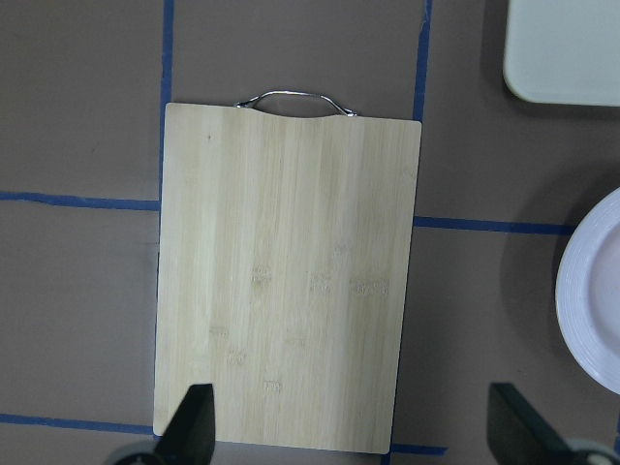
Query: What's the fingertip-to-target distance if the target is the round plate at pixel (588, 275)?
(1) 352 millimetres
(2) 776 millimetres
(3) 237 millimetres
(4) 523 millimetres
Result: (1)
